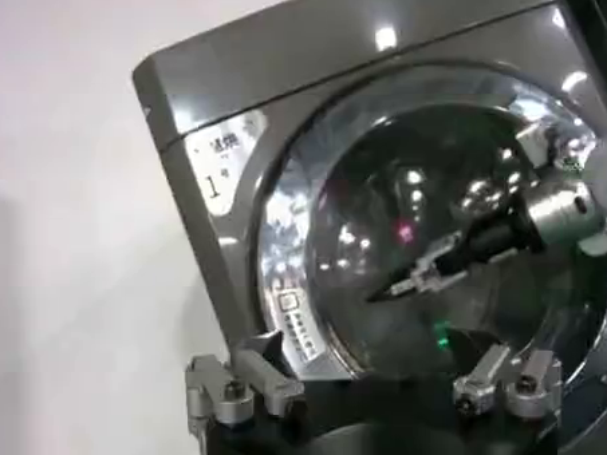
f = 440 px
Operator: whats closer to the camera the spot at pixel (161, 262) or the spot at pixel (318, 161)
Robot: spot at pixel (318, 161)
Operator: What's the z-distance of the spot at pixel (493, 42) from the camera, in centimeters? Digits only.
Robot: 69.8
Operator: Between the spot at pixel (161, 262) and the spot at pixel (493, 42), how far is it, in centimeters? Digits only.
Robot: 137.2
